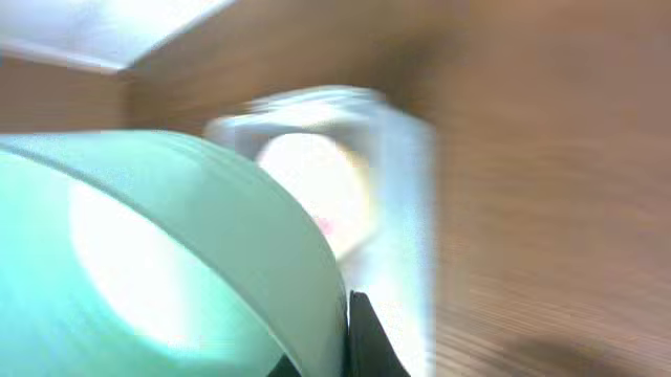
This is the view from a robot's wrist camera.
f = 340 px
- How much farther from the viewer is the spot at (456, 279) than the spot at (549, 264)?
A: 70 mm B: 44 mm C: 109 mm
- B
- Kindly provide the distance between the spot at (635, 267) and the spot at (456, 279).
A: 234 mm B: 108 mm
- B
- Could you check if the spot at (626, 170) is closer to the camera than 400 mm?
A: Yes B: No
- A
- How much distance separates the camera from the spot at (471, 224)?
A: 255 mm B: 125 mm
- A
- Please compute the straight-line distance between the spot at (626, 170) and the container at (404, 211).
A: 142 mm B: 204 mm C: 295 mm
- A
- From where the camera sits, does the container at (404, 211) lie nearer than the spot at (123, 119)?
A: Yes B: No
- A
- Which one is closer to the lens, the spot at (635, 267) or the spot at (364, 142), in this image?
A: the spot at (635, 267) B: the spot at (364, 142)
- A
